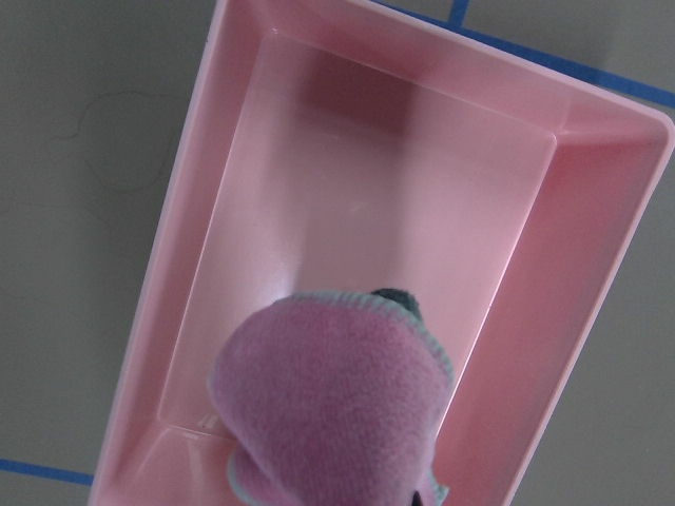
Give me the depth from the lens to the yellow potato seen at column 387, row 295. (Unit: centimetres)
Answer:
No yellow potato visible
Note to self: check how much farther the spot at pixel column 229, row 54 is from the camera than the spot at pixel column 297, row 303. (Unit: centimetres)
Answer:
5.8 cm
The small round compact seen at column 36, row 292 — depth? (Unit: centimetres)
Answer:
Can't see any small round compact
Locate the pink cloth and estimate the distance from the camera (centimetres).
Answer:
column 332, row 405, 16.9 cm
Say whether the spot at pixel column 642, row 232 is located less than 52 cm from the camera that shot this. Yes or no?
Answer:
Yes
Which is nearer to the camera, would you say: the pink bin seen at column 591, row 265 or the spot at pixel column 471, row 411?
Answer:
The pink bin seen at column 591, row 265
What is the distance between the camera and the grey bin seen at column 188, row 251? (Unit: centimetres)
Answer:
Not in this picture
